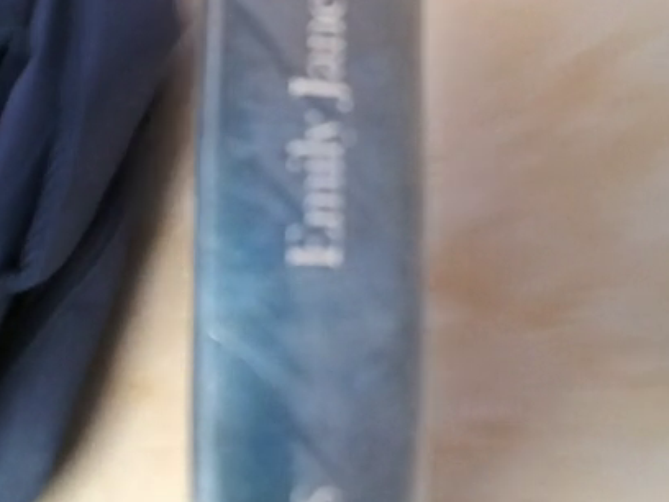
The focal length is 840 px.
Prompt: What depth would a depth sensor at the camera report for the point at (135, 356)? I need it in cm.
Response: Around 30.3 centimetres.

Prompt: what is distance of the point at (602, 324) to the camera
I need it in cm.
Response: It's about 18.6 centimetres away.

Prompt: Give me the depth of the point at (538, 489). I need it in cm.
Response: The point at (538, 489) sits about 18.9 centimetres away.

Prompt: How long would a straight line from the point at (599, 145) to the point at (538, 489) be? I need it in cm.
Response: Around 8.2 centimetres, point to point.

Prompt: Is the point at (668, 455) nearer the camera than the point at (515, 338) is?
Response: Yes

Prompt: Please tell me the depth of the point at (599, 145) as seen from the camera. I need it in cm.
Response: Its depth is about 19.5 centimetres.

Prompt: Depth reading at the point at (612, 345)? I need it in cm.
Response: Roughly 18.4 centimetres from the viewpoint.

